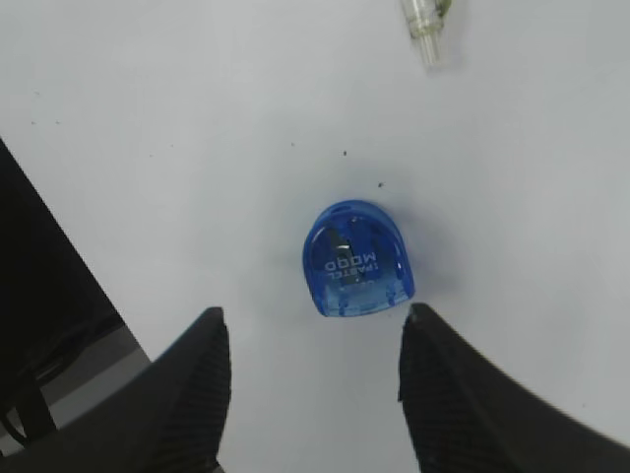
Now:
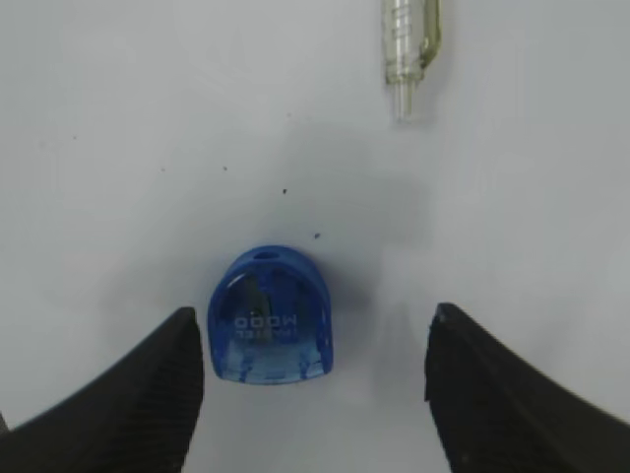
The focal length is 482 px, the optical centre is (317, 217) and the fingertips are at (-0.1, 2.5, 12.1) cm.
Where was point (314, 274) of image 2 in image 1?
[382, 216]
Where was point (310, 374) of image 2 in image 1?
[397, 300]
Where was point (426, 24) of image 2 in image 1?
out of view
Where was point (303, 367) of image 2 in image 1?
[390, 296]
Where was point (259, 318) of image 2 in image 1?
[344, 260]
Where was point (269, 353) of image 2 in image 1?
[359, 289]
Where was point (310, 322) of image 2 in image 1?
[388, 256]
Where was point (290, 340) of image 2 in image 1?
[374, 273]
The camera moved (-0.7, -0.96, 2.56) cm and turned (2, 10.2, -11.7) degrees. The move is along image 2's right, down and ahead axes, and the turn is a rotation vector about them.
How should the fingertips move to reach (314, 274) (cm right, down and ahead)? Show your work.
Same point in image 1: (382, 216)
Lens distortion: small
Without the rotation = (382, 216) rotated by (-2, -10.2, 11.7) degrees = (294, 237)
Disparity in y = 237 - 274 = -37 px
Pixels from centre = 237 - 217 = 20 px
Depth = (focal length * move down - pixels from centre * move ahead) / disparity = (482 * (-0.96) - 20 * 2.56) / (-37) = (-462.72 - 51.2) / (-37) = -513.92 / (-37) = 13.9 cm
Right of the camera = (x - centre x) * depth / focal length = (314 - 317) * 13.9 / 482 = -0.1 cm
Down from the camera = (y - centre y) * depth / focal length = (274 - 217) * 13.9 / 482 = 1.6 cm
Offset = (right, down, depth) - fingertips = (-0.1, 1.6, 13.9) - (-0.1, 2.5, 12.1) = (0.0, -0.9, 1.8) cm
Would the fingertips close on that exact spot? no
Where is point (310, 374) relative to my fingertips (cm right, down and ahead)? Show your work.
Same point in image 1: (397, 300)
Lens distortion: small
Without the rotation = (397, 300) rotated by (-2, -10.2, 11.7) degrees = (291, 322)
Disparity in y = 322 - 374 = -52 px
Pixels from centre = 322 - 217 = 105 px
Depth = (focal length * move down - pixels from centre * move ahead) / disparity = (482 * (-0.96) - 105 * 2.56) / (-52) = (-462.72 - 268.8) / (-52) = -731.52 / (-52) = 14.1 cm
Right of the camera = (x - centre x) * depth / focal length = (310 - 317) * 14.1 / 482 = -0.2 cm
Down from the camera = (y - centre y) * depth / focal length = (374 - 217) * 14.1 / 482 = 4.6 cm
Offset = (right, down, depth) - fingertips = (-0.2, 4.6, 14.1) - (-0.1, 2.5, 12.1) = (-0.1, 2.1, 2.0) cm
Would the fingertips close on that exact spot? no
